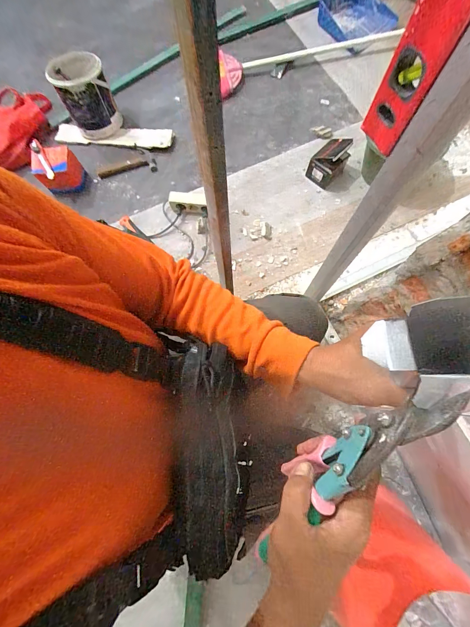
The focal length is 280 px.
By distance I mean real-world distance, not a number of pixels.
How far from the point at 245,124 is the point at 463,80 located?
100.3cm

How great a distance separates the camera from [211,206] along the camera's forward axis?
314 mm

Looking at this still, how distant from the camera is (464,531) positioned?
61.0 centimetres

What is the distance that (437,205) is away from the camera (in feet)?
3.236

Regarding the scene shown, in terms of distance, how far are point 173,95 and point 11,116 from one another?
27.30 inches

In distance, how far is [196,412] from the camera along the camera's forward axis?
0.305 metres

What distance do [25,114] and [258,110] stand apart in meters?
0.968

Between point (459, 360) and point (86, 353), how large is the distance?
0.860 ft

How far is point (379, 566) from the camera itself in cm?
41.2

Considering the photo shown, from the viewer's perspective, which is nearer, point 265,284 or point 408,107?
point 408,107

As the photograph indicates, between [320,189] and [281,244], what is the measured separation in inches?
10.98

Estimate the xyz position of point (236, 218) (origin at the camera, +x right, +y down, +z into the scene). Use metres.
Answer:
(0.005, -0.337, 0.996)

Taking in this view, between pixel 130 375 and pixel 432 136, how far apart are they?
0.403 meters

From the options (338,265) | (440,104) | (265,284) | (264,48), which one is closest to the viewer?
(440,104)

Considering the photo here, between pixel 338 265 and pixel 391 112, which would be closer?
pixel 391 112

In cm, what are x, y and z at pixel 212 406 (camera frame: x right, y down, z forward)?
(-2.5, 10.5, 31.5)

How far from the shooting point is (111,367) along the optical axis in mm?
240

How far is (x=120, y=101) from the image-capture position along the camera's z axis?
4.451 ft

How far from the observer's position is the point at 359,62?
1234 mm

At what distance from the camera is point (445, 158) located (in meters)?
1.035

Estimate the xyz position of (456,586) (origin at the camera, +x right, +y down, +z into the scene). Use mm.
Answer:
(276, 339, 349)

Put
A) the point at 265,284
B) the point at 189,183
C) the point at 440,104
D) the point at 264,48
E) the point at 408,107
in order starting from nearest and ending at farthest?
1. the point at 440,104
2. the point at 408,107
3. the point at 265,284
4. the point at 189,183
5. the point at 264,48

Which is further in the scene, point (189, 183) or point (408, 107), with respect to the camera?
point (189, 183)
